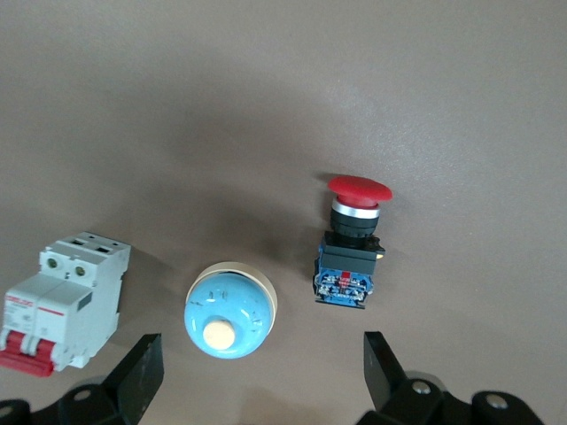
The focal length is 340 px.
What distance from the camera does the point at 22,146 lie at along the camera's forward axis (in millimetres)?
232

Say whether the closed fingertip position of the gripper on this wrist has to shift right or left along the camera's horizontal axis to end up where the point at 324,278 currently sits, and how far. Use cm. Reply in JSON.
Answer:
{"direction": "right", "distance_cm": 3.5}

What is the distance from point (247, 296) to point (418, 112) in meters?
0.157

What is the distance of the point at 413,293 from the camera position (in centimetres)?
23.9

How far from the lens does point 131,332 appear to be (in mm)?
262

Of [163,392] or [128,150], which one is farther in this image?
[163,392]

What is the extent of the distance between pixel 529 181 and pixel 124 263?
10.86 inches

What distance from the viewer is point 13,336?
191mm

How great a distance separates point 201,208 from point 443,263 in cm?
16.9

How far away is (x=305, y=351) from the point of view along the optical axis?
25.6 centimetres

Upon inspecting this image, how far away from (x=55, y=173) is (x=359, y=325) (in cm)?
23.9

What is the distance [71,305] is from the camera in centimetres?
19.0

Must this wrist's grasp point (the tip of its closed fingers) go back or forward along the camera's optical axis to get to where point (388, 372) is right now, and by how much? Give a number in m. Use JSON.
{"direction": "back", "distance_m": 0.049}

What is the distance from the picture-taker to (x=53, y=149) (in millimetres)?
231

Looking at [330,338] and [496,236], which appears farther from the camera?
[330,338]

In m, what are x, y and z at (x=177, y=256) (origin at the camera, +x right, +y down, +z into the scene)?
(-0.077, 0.030, 0.245)

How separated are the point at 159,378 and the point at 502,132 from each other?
0.764 ft

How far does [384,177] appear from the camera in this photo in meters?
0.221

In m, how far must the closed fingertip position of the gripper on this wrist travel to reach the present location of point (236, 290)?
0.059

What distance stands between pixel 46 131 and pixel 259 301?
0.183m

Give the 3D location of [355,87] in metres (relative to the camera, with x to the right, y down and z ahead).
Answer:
(0.043, -0.078, 0.210)

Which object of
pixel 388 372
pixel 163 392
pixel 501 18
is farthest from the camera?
pixel 163 392

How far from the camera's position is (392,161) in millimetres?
219

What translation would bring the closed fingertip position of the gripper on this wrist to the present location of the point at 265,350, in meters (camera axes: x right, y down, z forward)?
(-0.004, 0.043, 0.094)

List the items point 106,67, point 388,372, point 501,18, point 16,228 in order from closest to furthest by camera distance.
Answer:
point 388,372, point 501,18, point 106,67, point 16,228

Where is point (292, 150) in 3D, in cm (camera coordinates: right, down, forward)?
(0.5, -4.1, 22.1)

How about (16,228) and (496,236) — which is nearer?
(496,236)
